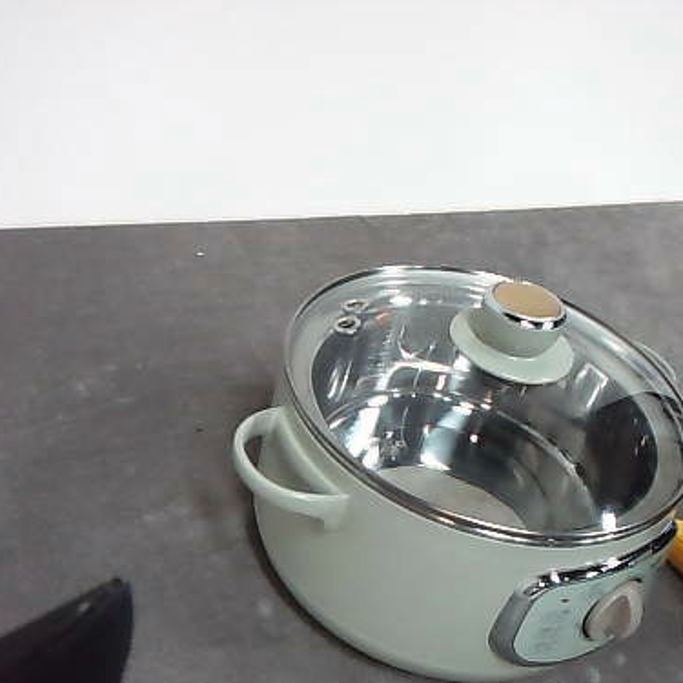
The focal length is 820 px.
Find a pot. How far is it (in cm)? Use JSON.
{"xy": [417, 581], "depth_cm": 40.2}
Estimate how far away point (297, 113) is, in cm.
78.8
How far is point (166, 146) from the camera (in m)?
0.75
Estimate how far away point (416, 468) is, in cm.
58.9
